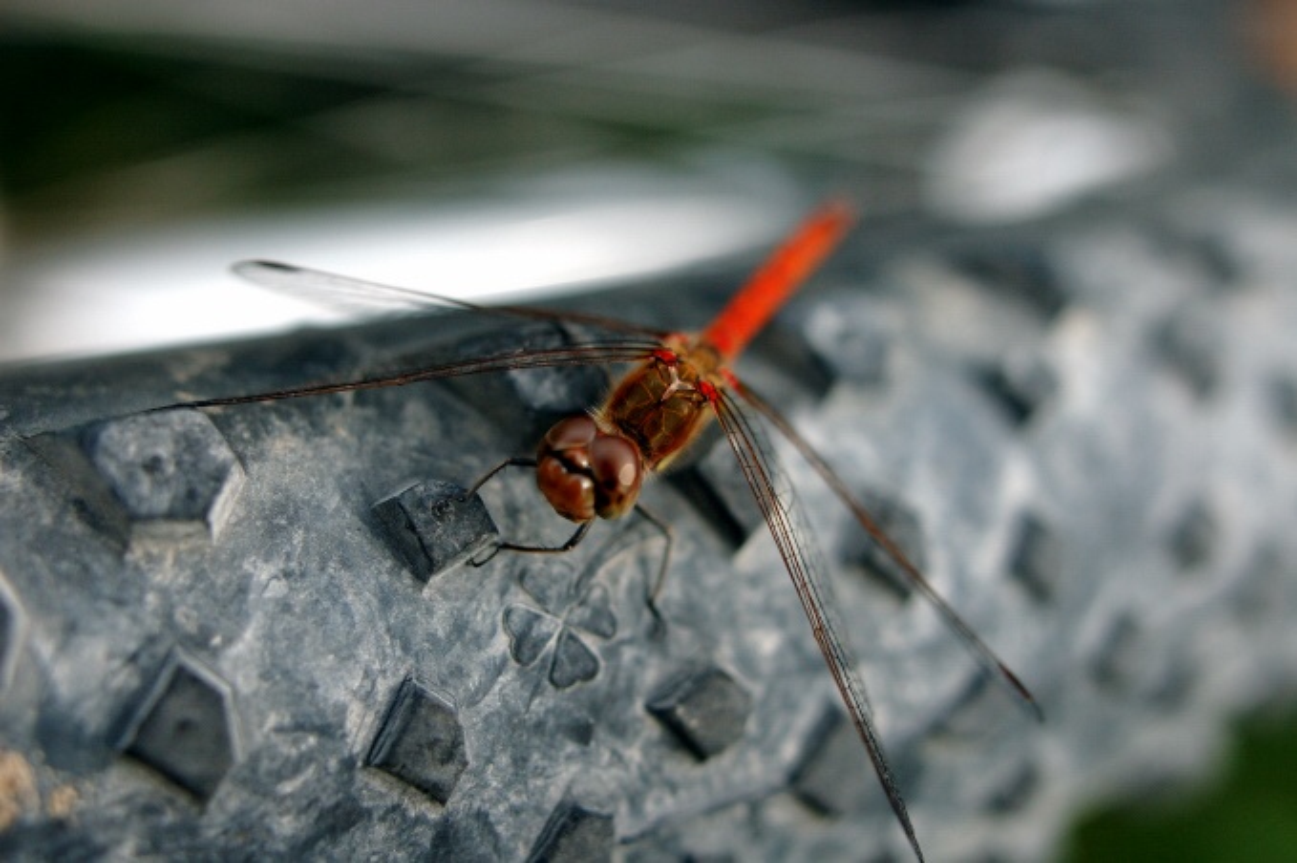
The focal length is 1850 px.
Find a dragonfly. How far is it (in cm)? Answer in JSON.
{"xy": [669, 430], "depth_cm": 11.0}
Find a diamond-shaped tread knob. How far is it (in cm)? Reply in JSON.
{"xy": [167, 468], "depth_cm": 8.9}
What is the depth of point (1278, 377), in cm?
13.7
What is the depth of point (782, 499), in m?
0.107
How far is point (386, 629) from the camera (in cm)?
9.2
